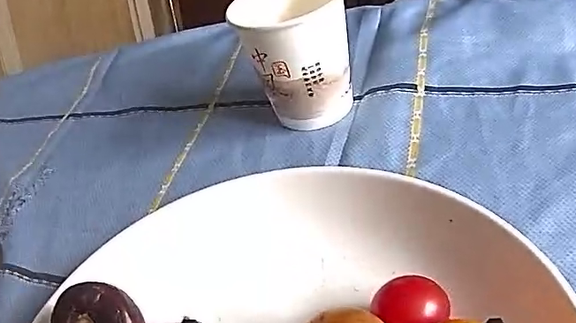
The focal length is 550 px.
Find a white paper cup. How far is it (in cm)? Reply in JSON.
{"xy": [296, 50], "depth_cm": 30.5}
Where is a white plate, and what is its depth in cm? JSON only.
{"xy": [307, 227], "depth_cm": 26.5}
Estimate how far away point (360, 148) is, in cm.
32.7
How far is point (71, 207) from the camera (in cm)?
34.4
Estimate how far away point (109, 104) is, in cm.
43.3
